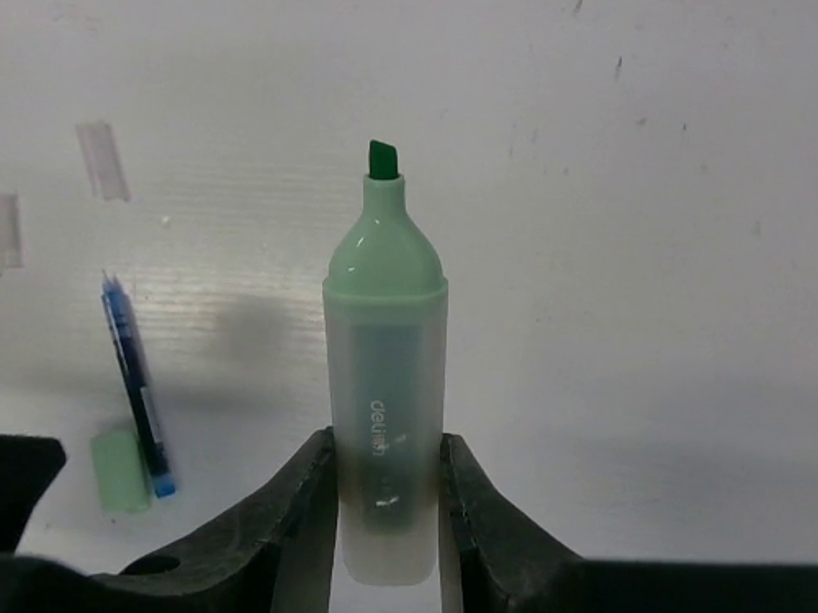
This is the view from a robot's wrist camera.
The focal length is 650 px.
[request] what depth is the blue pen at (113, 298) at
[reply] Maybe 34 cm.
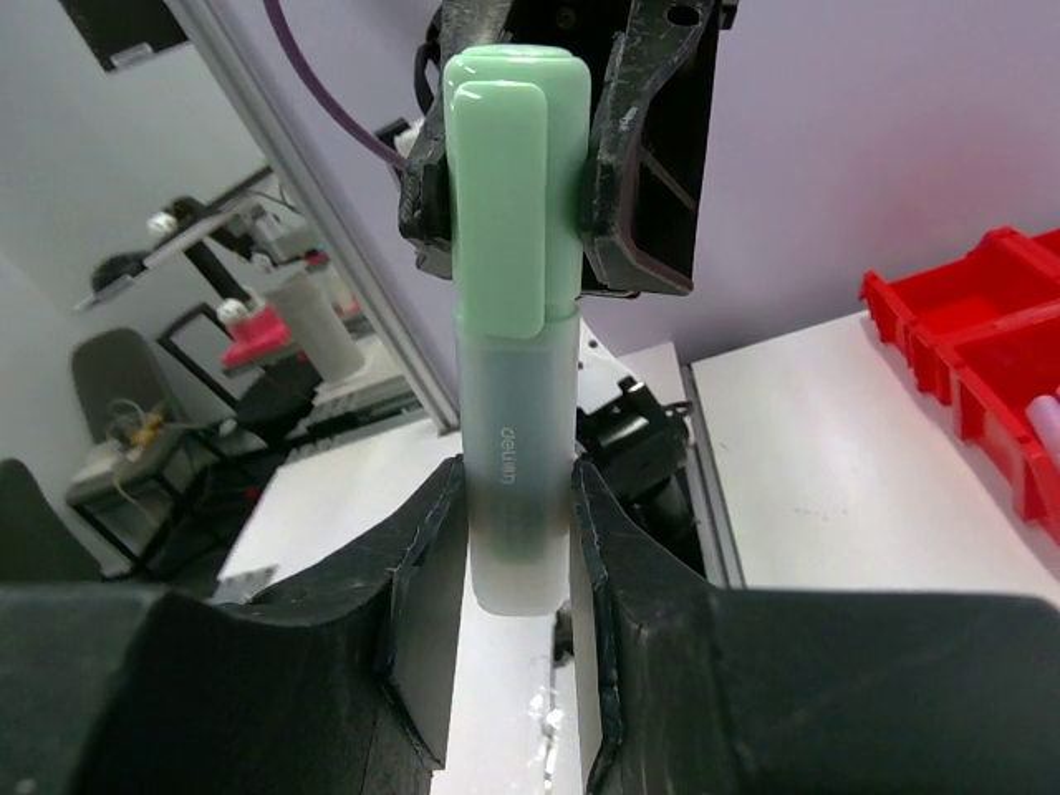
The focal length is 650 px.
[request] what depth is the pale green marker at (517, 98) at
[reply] Maybe 10 cm.
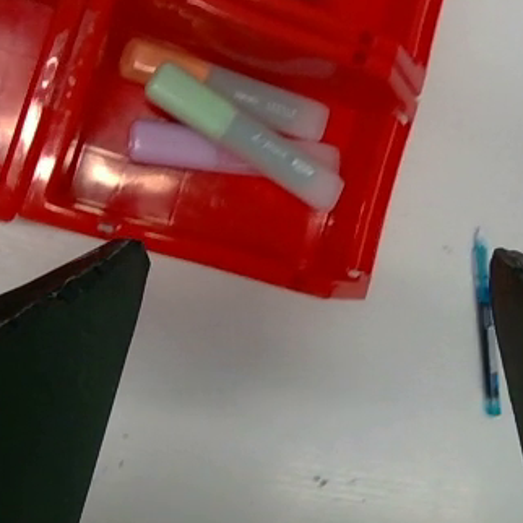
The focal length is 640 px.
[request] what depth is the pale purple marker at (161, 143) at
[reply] Maybe 33 cm.
